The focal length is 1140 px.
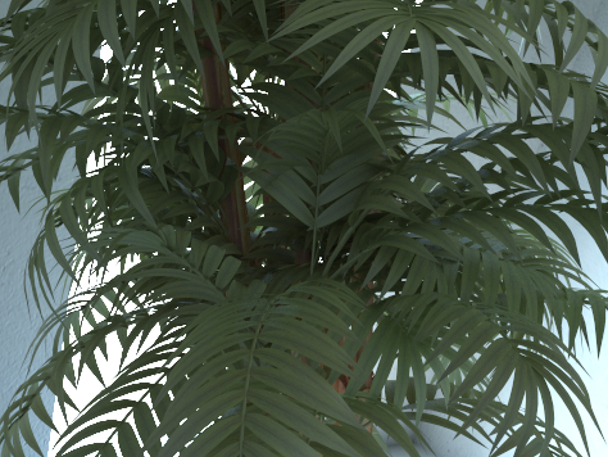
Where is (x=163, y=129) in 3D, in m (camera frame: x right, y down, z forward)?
(-0.13, -0.10, 1.08)

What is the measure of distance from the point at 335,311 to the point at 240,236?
18 cm

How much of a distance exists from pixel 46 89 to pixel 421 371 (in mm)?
1347

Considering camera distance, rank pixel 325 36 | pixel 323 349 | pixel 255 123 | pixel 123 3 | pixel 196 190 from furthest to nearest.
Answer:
pixel 196 190 > pixel 255 123 > pixel 123 3 > pixel 323 349 > pixel 325 36

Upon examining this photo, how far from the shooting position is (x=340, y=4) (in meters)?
0.73

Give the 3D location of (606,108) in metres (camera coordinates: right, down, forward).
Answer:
(0.24, -0.09, 0.89)

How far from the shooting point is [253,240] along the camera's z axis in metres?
1.17

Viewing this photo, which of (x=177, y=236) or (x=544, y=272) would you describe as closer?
(x=177, y=236)

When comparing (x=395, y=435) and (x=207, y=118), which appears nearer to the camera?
(x=395, y=435)

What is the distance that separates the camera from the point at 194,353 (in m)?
0.81

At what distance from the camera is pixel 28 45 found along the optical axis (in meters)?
0.91

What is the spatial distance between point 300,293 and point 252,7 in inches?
11.9

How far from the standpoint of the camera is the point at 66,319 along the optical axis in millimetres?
1250

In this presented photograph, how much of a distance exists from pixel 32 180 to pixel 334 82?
1315mm

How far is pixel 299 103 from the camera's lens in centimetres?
105

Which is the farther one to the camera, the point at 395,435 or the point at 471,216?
the point at 471,216

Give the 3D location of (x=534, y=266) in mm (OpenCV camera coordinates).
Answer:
(209, 34, 1037)

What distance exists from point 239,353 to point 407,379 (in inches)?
8.1

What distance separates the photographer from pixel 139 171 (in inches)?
42.9

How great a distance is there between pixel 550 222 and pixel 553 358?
12 centimetres

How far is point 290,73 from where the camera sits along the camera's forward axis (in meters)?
1.06

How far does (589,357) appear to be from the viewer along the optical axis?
2619 mm

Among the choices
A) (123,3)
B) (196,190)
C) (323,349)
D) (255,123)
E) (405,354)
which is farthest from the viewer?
(196,190)
